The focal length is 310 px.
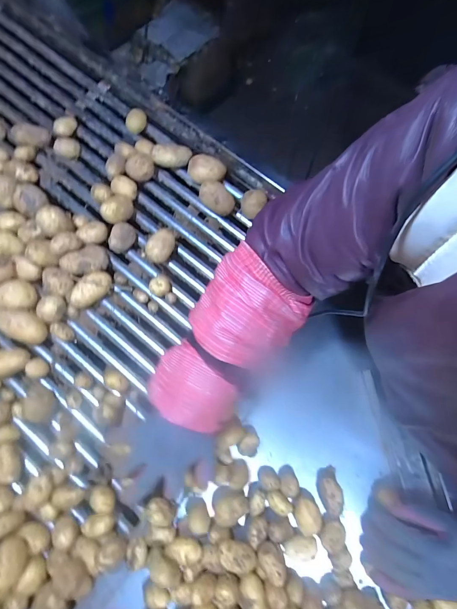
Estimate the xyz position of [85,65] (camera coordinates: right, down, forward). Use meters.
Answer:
(-0.286, -0.476, 0.610)

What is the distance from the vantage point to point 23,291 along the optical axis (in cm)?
47.8

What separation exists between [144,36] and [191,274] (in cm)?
138.1

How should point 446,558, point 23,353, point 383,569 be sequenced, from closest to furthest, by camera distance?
point 446,558, point 383,569, point 23,353

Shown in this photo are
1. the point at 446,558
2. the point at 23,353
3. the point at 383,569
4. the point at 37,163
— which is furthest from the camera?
the point at 37,163

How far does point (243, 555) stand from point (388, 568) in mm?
184

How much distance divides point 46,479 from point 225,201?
494 millimetres

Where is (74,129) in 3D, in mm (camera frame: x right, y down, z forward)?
(-298, -339, 593)

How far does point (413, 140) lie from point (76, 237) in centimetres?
46.0

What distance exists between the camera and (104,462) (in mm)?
445

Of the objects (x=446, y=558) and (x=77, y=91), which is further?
(x=77, y=91)

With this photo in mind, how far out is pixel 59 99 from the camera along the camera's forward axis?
0.61 metres

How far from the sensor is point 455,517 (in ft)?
1.25

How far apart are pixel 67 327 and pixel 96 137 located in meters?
0.38

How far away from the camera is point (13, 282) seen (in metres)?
0.47

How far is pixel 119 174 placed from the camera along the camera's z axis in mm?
543

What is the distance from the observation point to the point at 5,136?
58.0cm

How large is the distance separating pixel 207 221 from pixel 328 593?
0.58 meters

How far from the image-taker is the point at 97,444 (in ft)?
1.50

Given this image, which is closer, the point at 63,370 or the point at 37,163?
the point at 63,370

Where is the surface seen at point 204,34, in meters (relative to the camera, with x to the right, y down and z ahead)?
(-0.107, -1.207, 1.373)

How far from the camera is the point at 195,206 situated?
57.3cm
